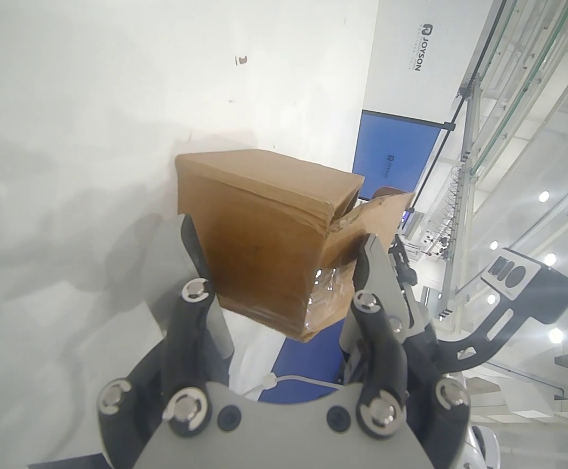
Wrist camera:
What distance is the tall white wall @ (437, 9) from the camera at (feet)? Reply in plain English. -> The camera is 7.2 ft from the tall white wall @ (437, 9).
Quick one: the point at (440, 4) or the point at (543, 88), which is farther out from the camera? Reply in plain English. -> It's the point at (543, 88).
Does the point at (210, 326) or the blue panel @ (399, 144) sit farther from the camera? Reply in plain English. -> My answer is the blue panel @ (399, 144).
Where along the depth axis is the point at (369, 180), counting from the camera (feet)? Reply in plain English. -> Around 13.0 ft.
Range to the point at (445, 180) (feet)? Reply in plain English. -> The point at (445, 180) sits about 17.6 ft away.
What's the distance from my viewpoint to the point at (426, 79) (feet)? Reply in plain English. -> The depth is 8.7 ft.
